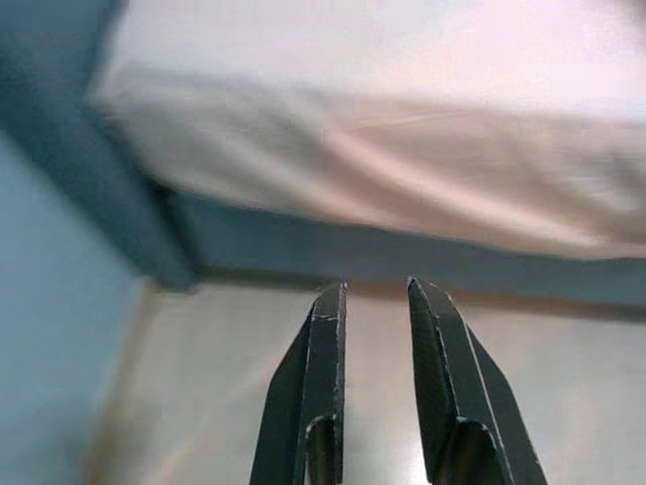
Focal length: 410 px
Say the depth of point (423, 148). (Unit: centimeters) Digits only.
36.8

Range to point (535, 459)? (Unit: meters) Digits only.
0.061

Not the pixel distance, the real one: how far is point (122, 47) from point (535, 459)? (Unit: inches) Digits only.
17.7

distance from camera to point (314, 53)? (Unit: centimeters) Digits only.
39.6

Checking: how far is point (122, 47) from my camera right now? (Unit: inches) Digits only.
15.2

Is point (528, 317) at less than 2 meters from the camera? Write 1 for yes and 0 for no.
1

